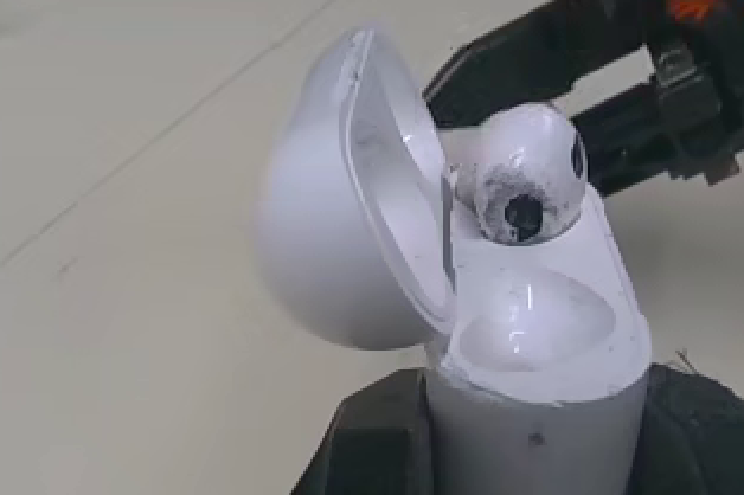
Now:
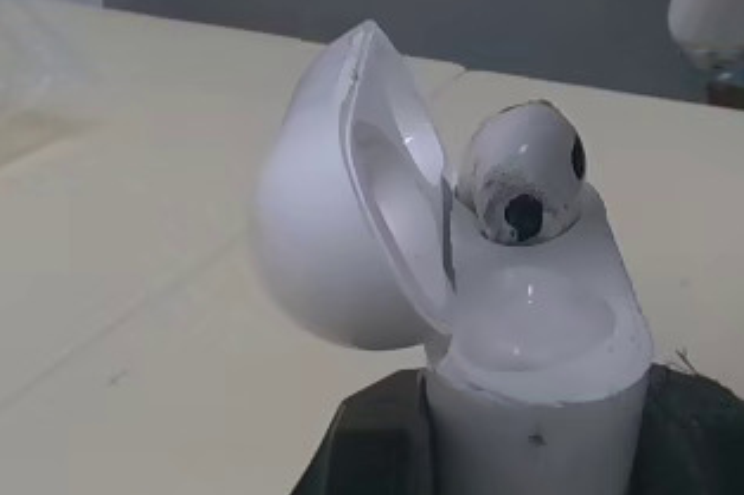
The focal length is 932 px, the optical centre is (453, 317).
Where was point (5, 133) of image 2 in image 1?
out of view
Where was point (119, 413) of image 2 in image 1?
[69, 298]
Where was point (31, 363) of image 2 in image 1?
out of view
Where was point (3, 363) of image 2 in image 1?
out of view
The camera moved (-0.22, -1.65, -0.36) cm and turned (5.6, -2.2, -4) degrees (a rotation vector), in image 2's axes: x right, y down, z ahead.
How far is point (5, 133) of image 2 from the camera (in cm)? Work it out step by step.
Same point in image 1: out of view, so can't triangulate
Depth ≈ 49.9 cm
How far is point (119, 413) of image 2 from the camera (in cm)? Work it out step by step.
Same point in image 1: (69, 298)
Lens distortion: small
With the camera's turn undone = (69, 298) rotated by (-5.6, 2.2, 4) degrees = (109, 364)
Disparity in y = 364 - 413 = -49 px
Pixels from centre = 364 - 317 = 47 px
Depth = (focal length · move down - pixels from centre · move ahead) / disparity = (932 · (-1.65) - 47 · (-0.36)) / (-49) = (-1537.8 - (-16.92)) / (-49) = -1520.88 / (-49) = 31.0 cm
